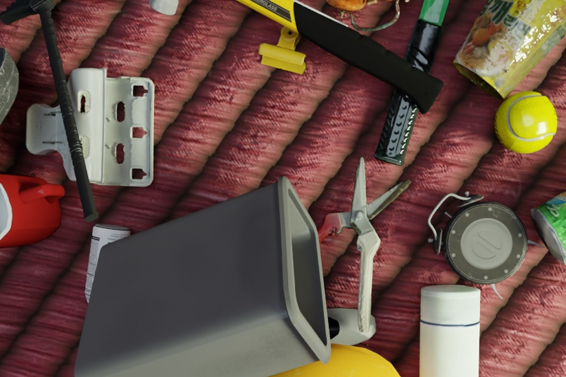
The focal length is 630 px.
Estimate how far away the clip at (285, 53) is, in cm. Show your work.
Edge pixels: (284, 26), (284, 70)
Actual size ≈ 4.9 cm
Size in pixels = 70 - 26 = 44 px
Distance = focal length × actual size / size in pixels = 630 × 4.9 / 44 = 70.2 cm
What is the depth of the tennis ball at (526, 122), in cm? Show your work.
Edge pixels: (494, 122), (557, 122)
Actual size ≈ 6.8 cm
Size in pixels = 557 - 494 = 63 px
Distance = focal length × actual size / size in pixels = 630 × 6.8 / 63 = 68.0 cm
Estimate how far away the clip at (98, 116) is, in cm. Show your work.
Edge pixels: (26, 127), (153, 127)
Actual size ≈ 14.2 cm
Size in pixels = 153 - 26 = 127 px
Distance = focal length × actual size / size in pixels = 630 × 14.2 / 127 = 70.4 cm
